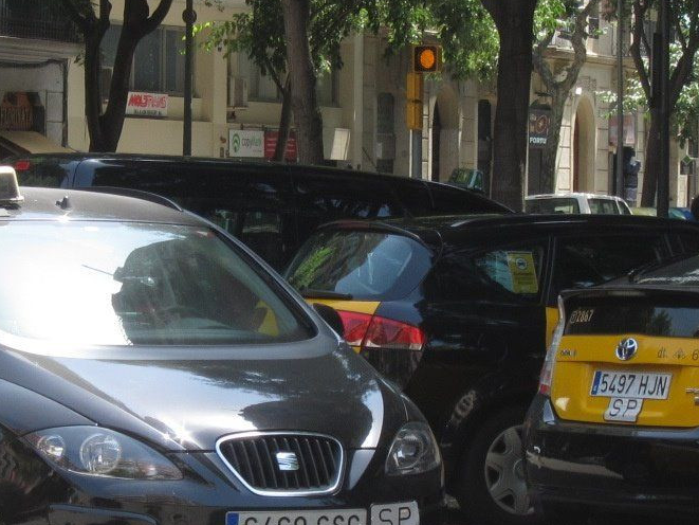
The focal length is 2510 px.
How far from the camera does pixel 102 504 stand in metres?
7.92

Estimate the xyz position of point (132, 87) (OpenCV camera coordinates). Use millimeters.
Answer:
(-4823, -3895, 55720)

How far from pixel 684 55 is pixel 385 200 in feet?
96.8

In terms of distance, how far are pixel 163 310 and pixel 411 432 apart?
1080 millimetres

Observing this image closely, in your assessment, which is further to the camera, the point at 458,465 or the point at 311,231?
the point at 311,231

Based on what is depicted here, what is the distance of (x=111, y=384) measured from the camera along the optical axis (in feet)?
27.0

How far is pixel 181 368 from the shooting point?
8468 millimetres

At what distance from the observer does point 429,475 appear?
8.58 meters

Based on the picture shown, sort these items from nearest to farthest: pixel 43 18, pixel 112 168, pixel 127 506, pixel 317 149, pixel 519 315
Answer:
1. pixel 127 506
2. pixel 519 315
3. pixel 112 168
4. pixel 317 149
5. pixel 43 18

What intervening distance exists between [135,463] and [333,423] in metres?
0.74

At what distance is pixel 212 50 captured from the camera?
5648 centimetres

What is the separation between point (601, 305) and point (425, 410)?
1757mm

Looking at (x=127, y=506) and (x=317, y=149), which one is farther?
(x=317, y=149)

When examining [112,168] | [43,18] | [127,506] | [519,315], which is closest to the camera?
[127,506]

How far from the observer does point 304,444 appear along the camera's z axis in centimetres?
823

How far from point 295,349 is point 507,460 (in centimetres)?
395

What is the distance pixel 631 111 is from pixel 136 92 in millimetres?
27210

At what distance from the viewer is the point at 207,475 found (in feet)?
26.2

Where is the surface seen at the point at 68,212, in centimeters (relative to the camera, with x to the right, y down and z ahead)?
(-107, -19, 949)

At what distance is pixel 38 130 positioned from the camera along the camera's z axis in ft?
170

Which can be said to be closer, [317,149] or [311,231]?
[311,231]

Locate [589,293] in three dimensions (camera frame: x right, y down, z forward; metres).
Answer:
(1.05, 0.14, 11.02)

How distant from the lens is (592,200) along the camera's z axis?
1758 inches
